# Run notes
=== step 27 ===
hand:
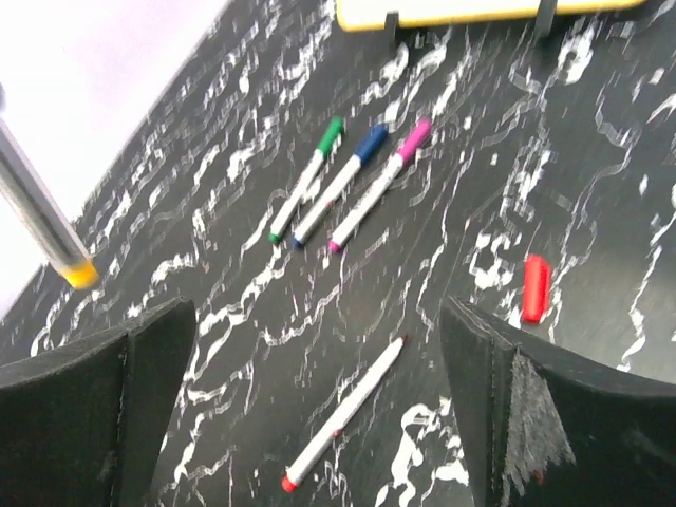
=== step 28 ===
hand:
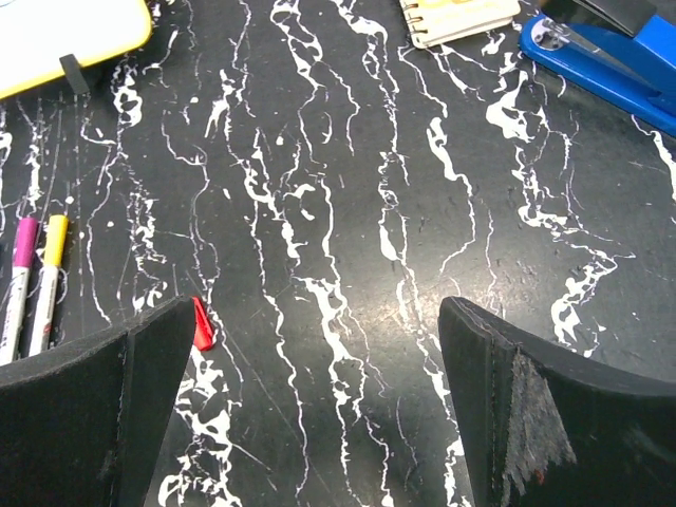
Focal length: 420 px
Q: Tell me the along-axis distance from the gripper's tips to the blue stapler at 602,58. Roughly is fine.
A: 8 in
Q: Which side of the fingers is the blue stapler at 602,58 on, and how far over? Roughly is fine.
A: 8 in right
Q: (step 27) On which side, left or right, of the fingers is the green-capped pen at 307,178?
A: left
